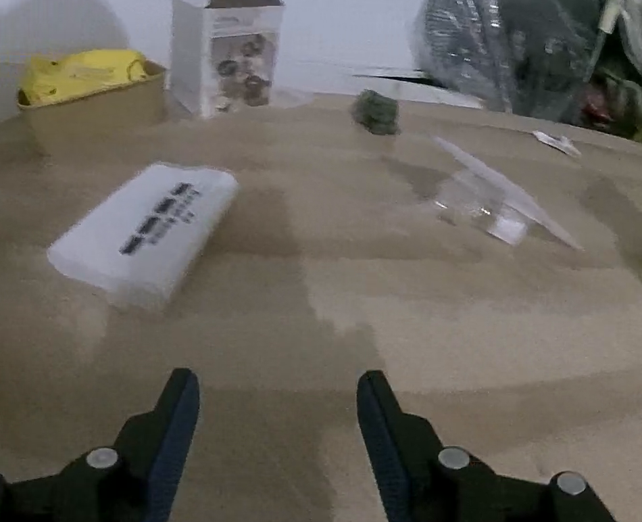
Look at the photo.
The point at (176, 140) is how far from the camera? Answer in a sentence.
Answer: The point at (176, 140) has a depth from the camera of 365 mm.
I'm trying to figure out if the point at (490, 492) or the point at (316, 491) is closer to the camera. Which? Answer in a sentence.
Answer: Comparing the point at (490, 492) with the point at (316, 491), the nearer to the camera is the point at (490, 492).
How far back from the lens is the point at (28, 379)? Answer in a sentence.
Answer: The picture puts the point at (28, 379) at a depth of 159 mm.
